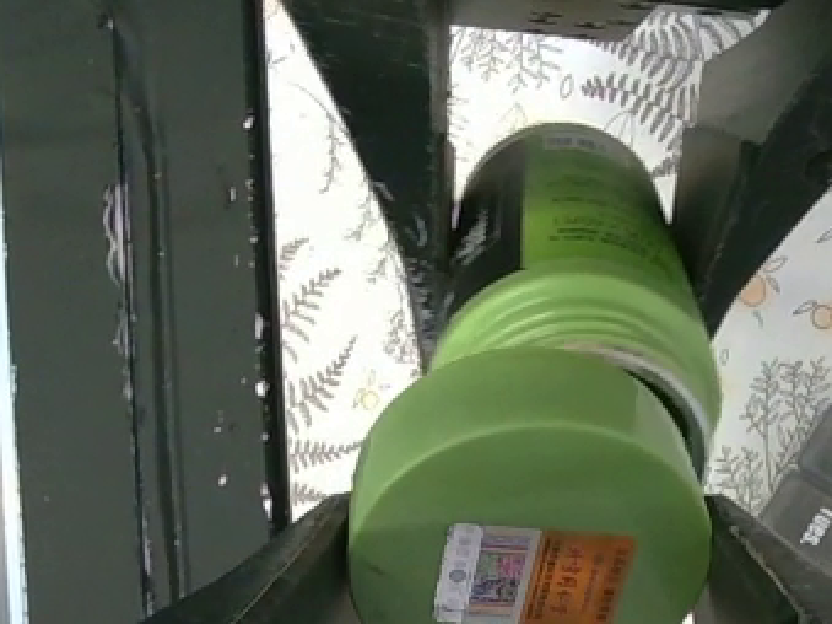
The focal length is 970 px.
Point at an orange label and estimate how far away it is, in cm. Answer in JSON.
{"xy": [582, 566], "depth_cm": 12.9}
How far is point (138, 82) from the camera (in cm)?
41.6
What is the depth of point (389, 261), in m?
0.402
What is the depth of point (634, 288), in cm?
15.3
